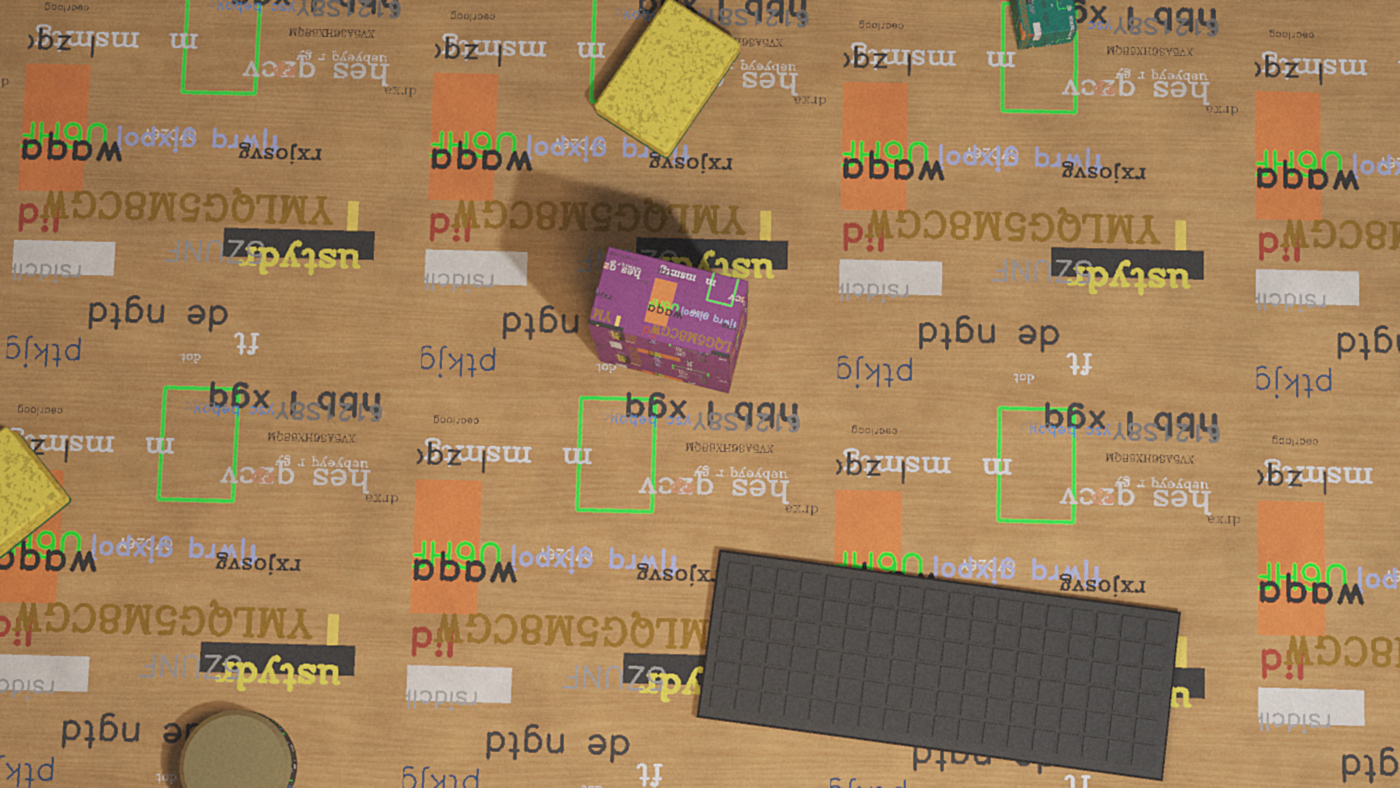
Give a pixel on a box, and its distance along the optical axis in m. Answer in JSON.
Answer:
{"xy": [669, 319], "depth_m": 1.806}

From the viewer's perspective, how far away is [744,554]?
6.357 feet

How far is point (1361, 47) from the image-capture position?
200.5cm

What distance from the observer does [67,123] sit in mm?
2009

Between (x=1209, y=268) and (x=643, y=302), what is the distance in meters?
0.476

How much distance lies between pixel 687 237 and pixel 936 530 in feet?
0.994

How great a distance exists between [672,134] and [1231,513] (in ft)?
1.729

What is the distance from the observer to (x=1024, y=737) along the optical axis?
191.1 cm

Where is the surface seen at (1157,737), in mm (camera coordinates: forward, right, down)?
(1912, 348, 262)

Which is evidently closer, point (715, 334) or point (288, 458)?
point (715, 334)

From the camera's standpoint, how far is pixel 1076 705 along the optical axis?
191.4 centimetres

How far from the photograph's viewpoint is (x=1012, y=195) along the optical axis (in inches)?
78.37

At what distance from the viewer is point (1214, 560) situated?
1.946m

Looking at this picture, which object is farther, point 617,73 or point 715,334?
point 617,73

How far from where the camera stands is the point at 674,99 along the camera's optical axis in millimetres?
1980

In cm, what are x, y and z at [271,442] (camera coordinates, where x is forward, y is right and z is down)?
(196.9, -33.6, 3.8)

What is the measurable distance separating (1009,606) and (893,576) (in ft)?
0.300

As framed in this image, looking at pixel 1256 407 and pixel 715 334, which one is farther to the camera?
pixel 1256 407
